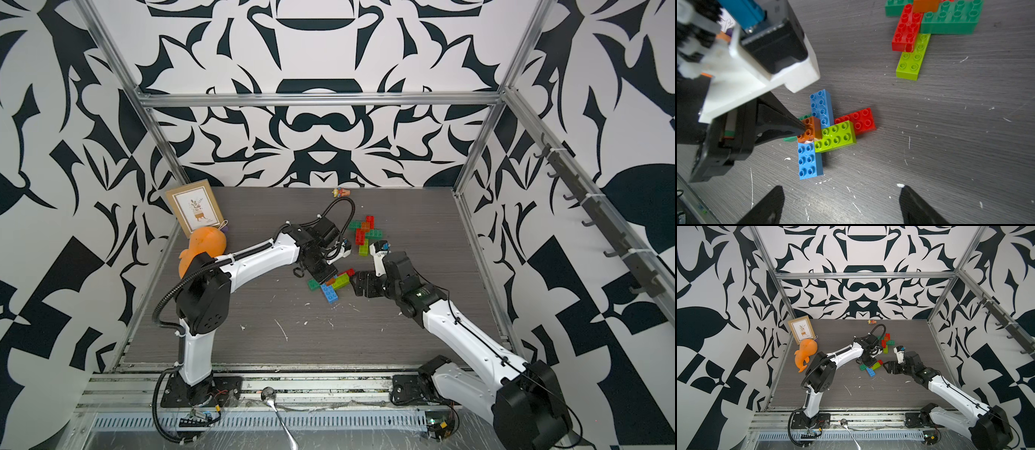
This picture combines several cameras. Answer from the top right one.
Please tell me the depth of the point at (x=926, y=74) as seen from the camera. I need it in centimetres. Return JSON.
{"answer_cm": 22.2}

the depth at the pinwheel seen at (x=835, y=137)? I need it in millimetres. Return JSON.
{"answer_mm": 190}

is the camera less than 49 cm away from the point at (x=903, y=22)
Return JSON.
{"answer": true}

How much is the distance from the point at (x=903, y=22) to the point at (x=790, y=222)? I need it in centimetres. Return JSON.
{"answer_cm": 36.1}

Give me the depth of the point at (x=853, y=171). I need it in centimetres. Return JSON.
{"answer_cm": 21.6}

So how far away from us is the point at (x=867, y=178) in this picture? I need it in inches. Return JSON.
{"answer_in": 8.1}

